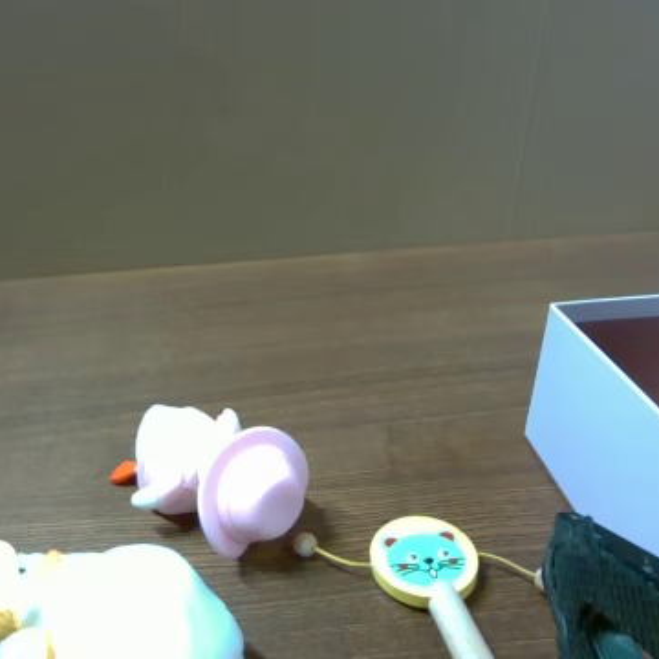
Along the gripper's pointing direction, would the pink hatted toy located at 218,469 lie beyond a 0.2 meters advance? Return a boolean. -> false
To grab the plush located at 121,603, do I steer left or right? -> left
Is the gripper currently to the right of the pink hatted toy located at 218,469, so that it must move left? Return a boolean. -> true
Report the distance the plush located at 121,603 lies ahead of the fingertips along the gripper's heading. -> 75 millimeters
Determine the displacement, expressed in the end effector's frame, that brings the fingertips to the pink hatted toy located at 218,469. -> left: 21 millimeters / down: 109 millimeters / forward: 152 millimeters
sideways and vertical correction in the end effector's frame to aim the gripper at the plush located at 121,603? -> left: 50 millimeters / down: 107 millimeters
